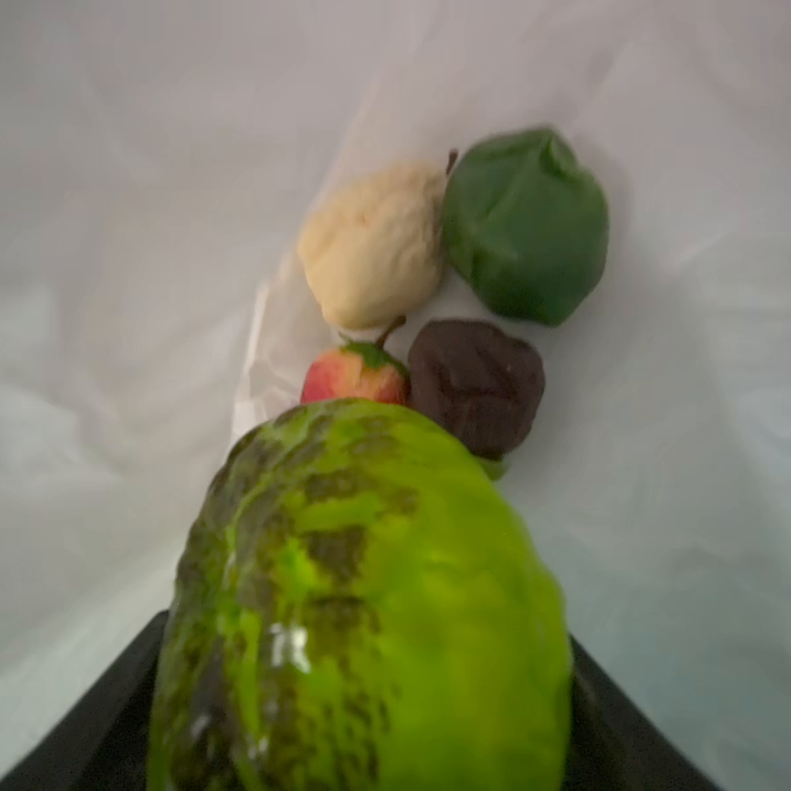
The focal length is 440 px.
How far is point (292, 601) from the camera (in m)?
0.06
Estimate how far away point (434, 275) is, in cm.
20.8
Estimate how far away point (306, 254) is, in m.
0.21
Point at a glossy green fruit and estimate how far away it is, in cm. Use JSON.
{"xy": [363, 603], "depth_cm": 6.2}
